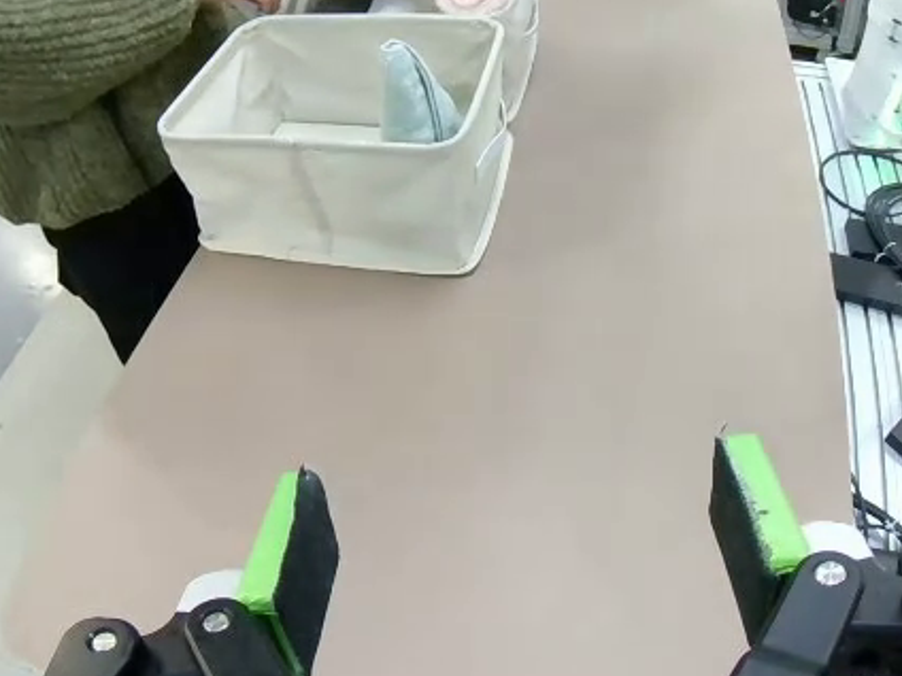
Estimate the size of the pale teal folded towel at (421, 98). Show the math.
Actual span ~ 6.9 cm
Edge pixels: (421, 56), (421, 143)
Span in the image = 143 - 56 = 87 px
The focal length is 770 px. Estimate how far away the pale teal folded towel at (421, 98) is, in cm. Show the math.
Distance from the camera = focal length * actual span / span in the image = 770 * 6.9 / 87 = 61.1 cm
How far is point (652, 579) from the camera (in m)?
0.47
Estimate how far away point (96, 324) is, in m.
1.89
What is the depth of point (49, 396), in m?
1.73
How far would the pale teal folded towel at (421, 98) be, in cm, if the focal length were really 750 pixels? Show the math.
Distance from the camera = focal length * actual span / span in the image = 750 * 6.9 / 87 = 59.5 cm
